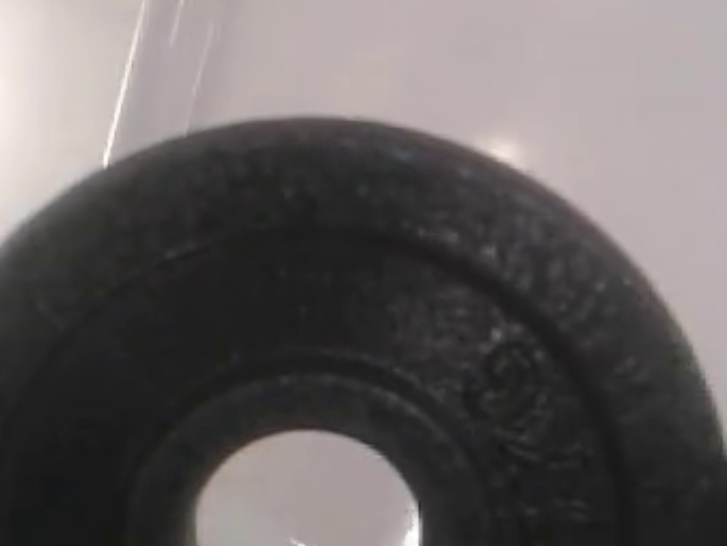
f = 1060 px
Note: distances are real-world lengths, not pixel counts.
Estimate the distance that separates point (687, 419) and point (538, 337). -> 1.5 cm
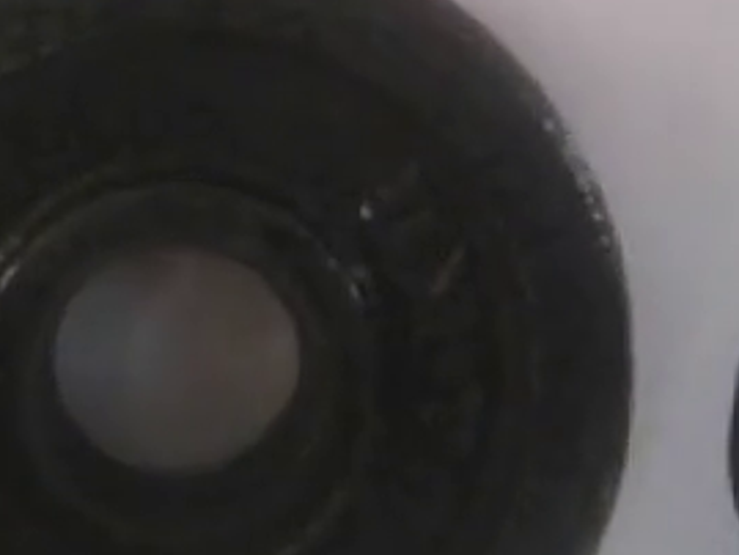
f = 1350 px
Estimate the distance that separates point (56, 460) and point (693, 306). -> 7.5 cm
